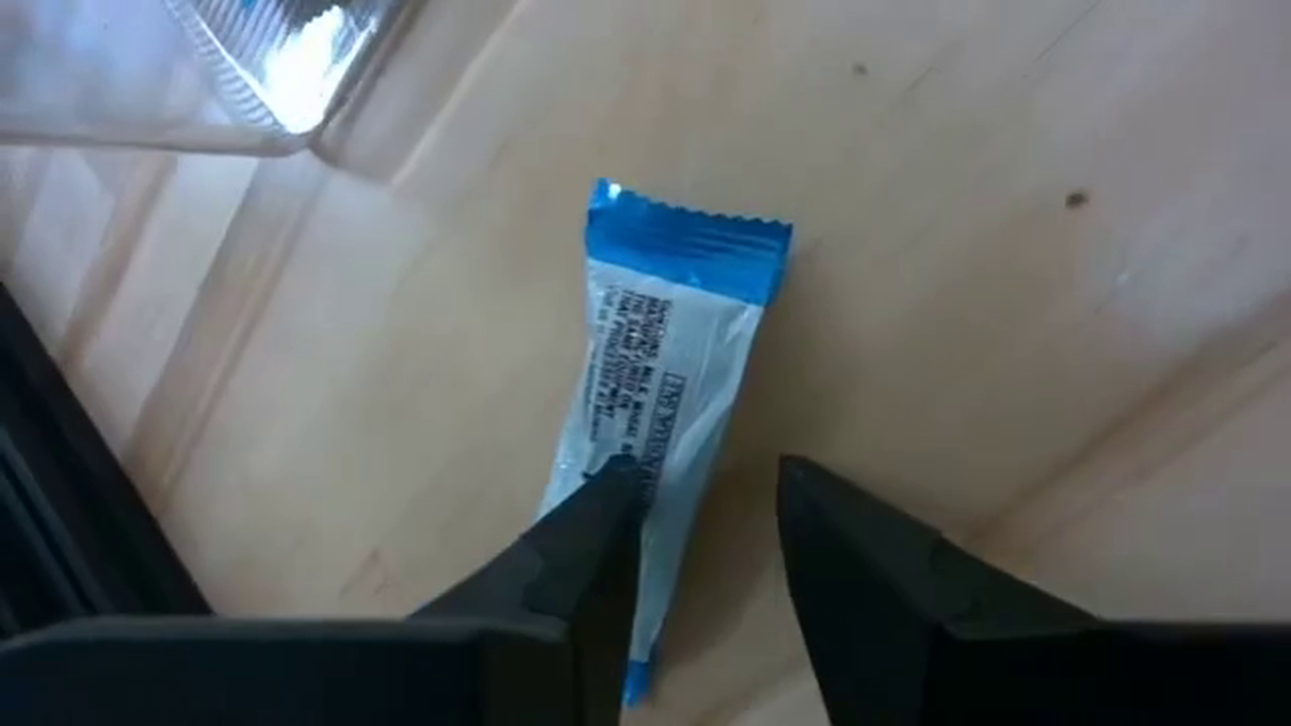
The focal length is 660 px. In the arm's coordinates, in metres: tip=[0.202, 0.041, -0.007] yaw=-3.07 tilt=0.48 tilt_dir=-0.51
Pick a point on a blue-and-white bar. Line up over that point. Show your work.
Blue-and-white bar: at (666, 384)
Where the gripper would land: (711, 482)
Gap right in the picture ~ -0.003 m
Gap up in the picture ~ 0.017 m
Picture right, in the arm's axes = (cos(yaw), sin(yaw)) = (cos(-3.07), sin(-3.07)) = (-0.997, -0.072)
Picture up, in the arm's axes = (-sin(yaw), cos(yaw)) = (0.072, -0.997)
Move = gap right * picture right + gap up * picture up = -0.003 * (-0.997, -0.072) + 0.017 * (0.072, -0.997) = (0.004, -0.017) m
Target = tip + move = (0.202, 0.041) + (0.004, -0.017) = (0.206, 0.024) m
Distance to move = sqrt(0.004**2 + (-0.017)**2) = 0.017 m
Lined up before the move (within 0.02 m)? 0.017 < 0.02, so yes
